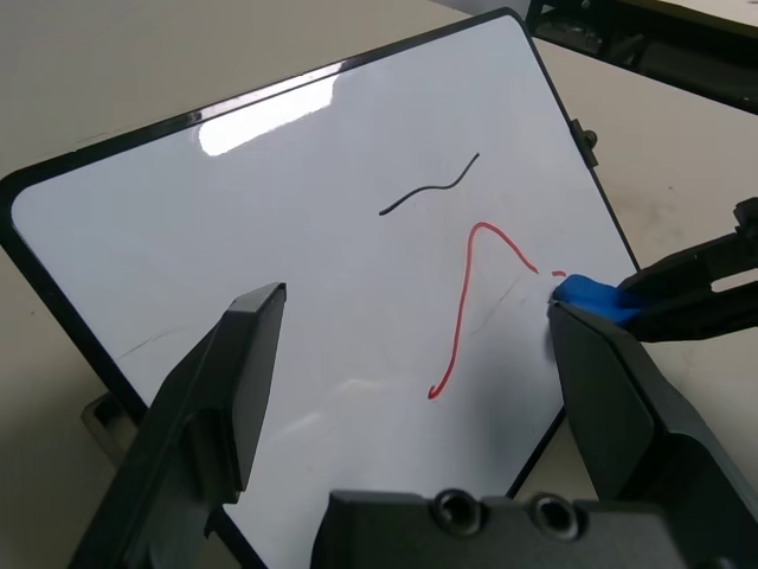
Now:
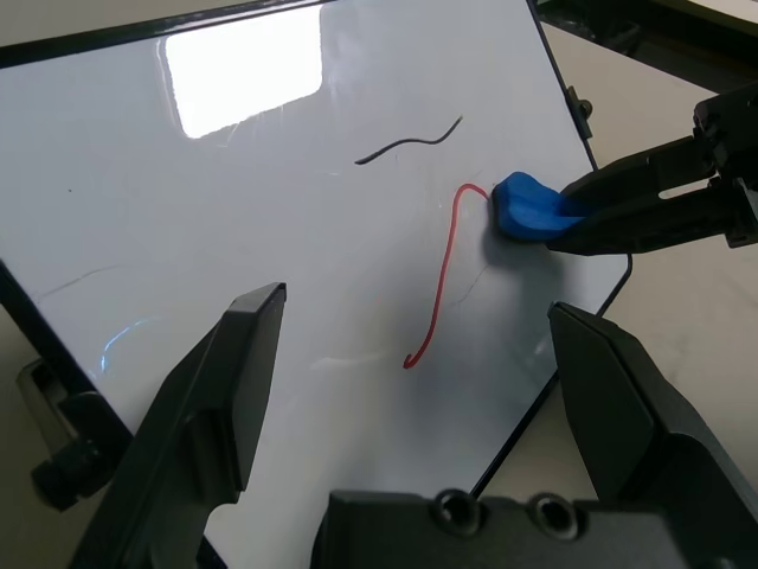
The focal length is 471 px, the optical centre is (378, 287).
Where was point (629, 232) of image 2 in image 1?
moved
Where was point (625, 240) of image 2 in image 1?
moved
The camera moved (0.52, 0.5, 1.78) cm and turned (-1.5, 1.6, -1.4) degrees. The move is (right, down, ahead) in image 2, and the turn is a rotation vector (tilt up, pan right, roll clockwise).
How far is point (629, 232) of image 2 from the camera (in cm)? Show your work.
Match in image 1: it moved, so can't triangulate
Estimated depth: about 20.4 cm
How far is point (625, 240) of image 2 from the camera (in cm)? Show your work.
Match in image 1: it moved, so can't triangulate
Estimated depth: about 20.5 cm
